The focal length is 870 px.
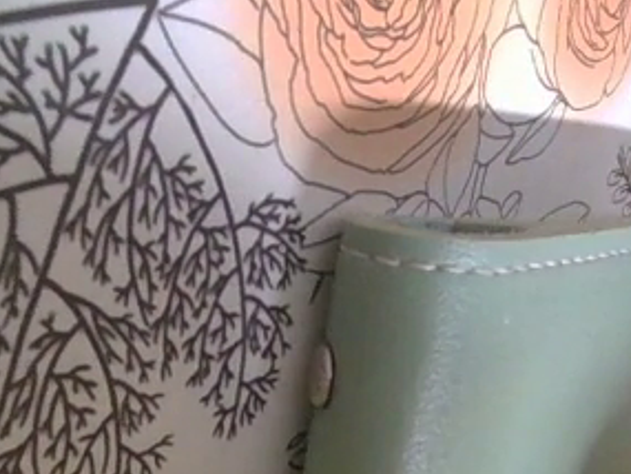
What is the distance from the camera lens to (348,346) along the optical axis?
84 mm

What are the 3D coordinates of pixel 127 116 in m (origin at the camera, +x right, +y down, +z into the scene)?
(-0.014, -0.009, 0.067)

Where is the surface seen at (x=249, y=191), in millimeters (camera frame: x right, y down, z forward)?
(-6, -4, 78)

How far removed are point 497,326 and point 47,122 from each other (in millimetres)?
48

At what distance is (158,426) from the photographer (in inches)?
2.96

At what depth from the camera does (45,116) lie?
0.203 feet

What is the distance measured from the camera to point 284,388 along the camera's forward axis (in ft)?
0.28

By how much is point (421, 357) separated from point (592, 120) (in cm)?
5.6

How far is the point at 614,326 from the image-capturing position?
0.11m

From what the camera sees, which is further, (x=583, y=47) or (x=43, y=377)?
(x=583, y=47)

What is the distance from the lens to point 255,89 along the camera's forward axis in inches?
2.99

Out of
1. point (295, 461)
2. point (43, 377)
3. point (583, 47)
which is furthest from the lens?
point (583, 47)

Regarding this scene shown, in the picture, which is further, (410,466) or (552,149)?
(552,149)

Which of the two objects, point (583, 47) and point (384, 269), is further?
point (583, 47)

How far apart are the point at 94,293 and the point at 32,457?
0.046 ft

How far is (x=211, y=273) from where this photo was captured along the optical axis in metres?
0.08

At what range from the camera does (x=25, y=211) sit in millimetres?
62

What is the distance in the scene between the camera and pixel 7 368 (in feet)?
0.21

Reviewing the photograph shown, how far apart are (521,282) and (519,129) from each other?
0.03m

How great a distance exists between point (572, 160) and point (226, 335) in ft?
0.21

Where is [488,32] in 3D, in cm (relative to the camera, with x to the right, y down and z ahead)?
(1.9, -2.2, 9.9)

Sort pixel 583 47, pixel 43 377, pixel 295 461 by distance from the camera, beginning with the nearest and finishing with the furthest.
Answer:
pixel 43 377, pixel 295 461, pixel 583 47
